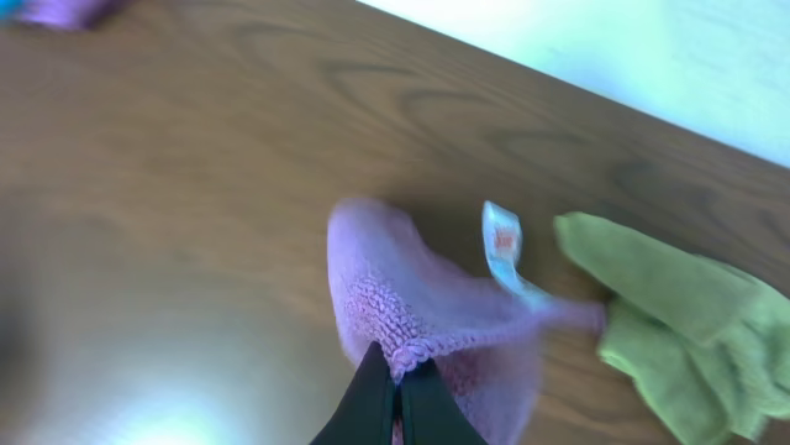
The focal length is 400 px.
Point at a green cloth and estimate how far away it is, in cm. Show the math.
Pixel: (698, 329)
Edges: (643, 396), (695, 256)
Apparent size = √((695 − 643)² + (396 − 256)²) = 149 px
Actual size ≈ 13.4 cm
Distance from the camera = focal length × actual size ÷ apparent size = 400 × 13.4 ÷ 149 = 36.0 cm
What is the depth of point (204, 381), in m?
0.341
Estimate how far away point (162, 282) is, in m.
0.363
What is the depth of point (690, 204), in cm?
42.8
